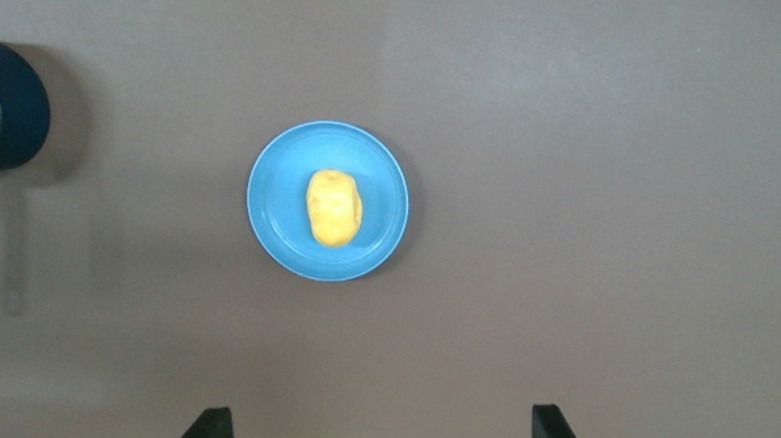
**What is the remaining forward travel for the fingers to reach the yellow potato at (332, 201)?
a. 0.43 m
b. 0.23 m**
a. 0.43 m

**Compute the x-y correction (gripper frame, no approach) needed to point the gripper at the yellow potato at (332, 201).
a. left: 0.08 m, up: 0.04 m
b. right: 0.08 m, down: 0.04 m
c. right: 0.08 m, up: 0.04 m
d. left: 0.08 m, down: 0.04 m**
a. left: 0.08 m, up: 0.04 m

